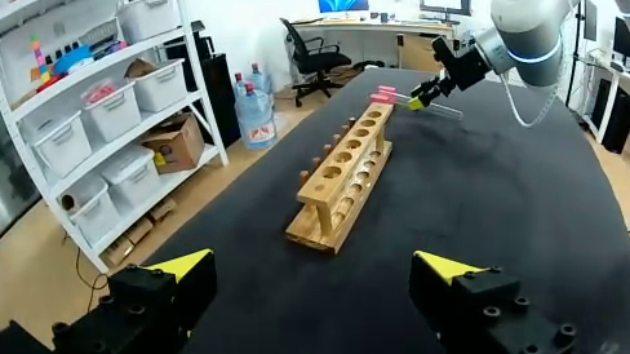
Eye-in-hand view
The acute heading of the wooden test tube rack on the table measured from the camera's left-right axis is 61 deg.
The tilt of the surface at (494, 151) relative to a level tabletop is 0 deg.
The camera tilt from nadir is 53 deg.
